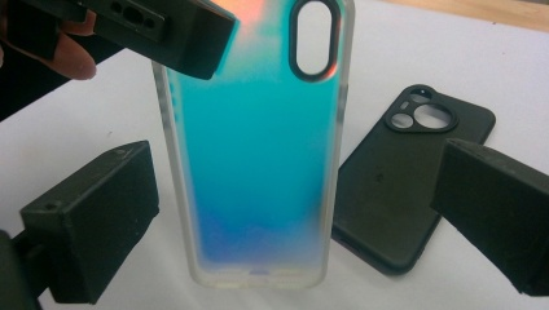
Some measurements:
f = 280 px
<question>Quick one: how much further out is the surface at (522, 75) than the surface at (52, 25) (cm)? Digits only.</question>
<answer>14.5</answer>
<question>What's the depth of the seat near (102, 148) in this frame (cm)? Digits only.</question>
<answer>Not in the image</answer>
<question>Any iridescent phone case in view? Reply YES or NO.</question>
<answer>YES</answer>
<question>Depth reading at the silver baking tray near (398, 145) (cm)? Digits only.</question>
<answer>Not found</answer>
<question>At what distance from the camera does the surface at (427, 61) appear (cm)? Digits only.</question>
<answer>29.3</answer>
